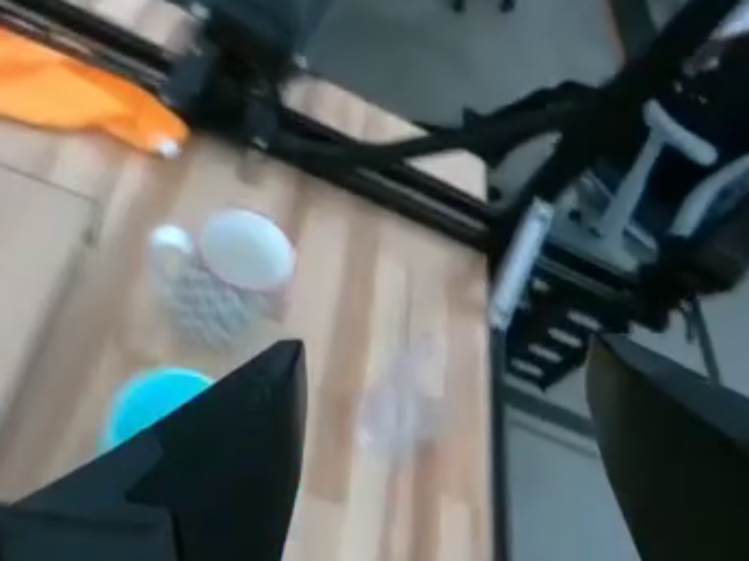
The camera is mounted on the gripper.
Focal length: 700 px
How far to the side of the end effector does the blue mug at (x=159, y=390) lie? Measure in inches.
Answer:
6.3 in left, roughly.
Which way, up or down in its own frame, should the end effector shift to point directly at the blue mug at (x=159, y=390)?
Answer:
For pointing at the blue mug at (x=159, y=390), the required vertical shift in the gripper frame is down.
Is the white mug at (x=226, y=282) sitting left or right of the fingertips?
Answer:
The answer is left.
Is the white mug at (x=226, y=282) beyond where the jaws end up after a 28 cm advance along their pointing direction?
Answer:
Yes.
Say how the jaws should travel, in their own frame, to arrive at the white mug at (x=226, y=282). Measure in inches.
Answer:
Move 5.0 in left, 5.9 in down and 15.2 in forward.
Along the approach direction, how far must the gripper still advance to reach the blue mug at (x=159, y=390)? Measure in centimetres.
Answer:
Estimated 31.2 cm.
